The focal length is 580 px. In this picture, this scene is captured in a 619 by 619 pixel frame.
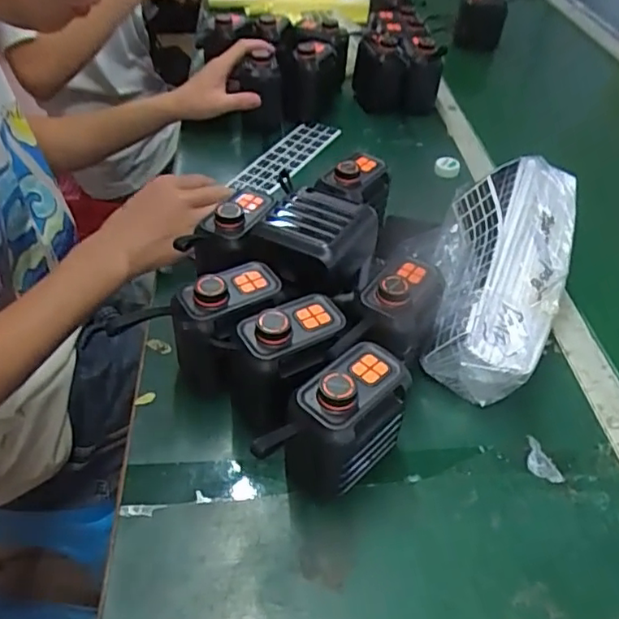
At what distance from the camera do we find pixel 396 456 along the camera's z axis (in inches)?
17.94

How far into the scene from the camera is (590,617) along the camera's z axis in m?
0.381

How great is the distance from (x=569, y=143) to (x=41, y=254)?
1.092 meters

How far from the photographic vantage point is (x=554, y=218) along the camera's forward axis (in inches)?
24.97

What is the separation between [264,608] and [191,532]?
7.3 centimetres

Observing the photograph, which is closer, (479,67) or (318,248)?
(318,248)

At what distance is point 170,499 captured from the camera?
1.392 feet

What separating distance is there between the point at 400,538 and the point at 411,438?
86 millimetres

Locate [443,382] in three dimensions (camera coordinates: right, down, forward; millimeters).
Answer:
(117, 63, 504)

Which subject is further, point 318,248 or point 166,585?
point 318,248

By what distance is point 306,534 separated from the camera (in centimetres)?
41.2

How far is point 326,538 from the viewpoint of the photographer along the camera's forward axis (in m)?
0.411

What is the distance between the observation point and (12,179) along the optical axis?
557mm

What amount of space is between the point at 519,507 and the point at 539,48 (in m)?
0.987

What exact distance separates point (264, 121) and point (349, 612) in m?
0.652

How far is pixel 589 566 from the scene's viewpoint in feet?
1.332

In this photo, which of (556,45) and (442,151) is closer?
(442,151)

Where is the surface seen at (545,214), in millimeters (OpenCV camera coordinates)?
(260, -104, 636)

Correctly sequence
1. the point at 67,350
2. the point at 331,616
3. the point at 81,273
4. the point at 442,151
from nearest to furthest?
the point at 331,616
the point at 81,273
the point at 67,350
the point at 442,151

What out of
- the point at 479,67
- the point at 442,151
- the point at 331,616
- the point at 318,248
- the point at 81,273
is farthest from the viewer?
the point at 479,67

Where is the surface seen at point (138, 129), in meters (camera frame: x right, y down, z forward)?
(-0.252, -0.266, 0.852)

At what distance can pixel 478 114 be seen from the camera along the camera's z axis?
1153 mm

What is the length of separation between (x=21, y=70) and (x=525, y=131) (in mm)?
949
